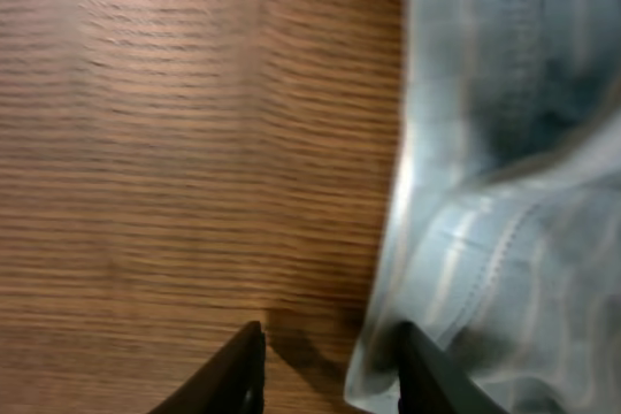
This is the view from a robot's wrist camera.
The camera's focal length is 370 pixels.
Straight-line distance, gripper fingertips to the striped cloth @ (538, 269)? No need to be exact. Reply in plain English.
=> The fingertips are 5 cm from the striped cloth.
